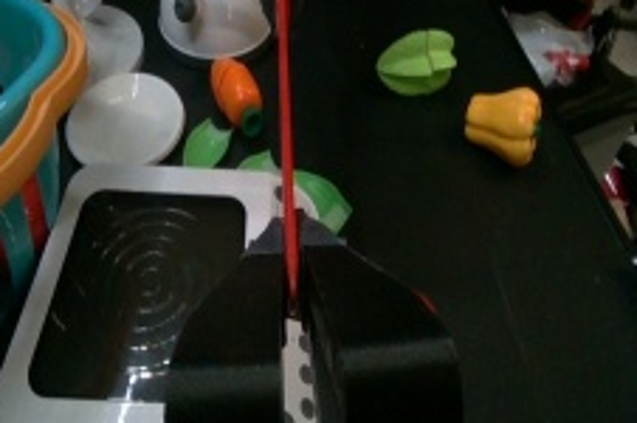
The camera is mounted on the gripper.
Query: What's your best estimate of how long the green pepper at (x=421, y=60) is?
Result: It's 2.9 in long.
Query: Camera-to-white scale at (x=159, y=308) range?
Result: I'd estimate 9.6 in.
